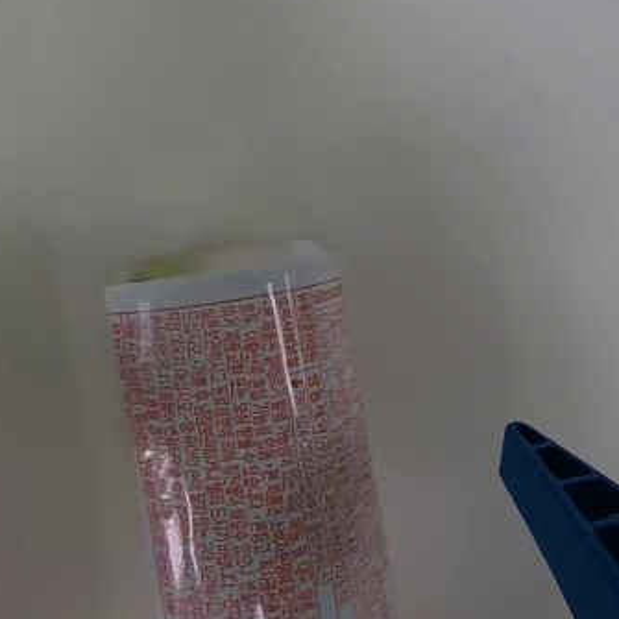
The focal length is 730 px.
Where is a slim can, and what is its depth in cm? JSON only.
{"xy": [267, 518], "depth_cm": 13.6}
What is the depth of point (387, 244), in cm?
18.7
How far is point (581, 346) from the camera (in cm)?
18.5
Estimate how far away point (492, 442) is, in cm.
18.6
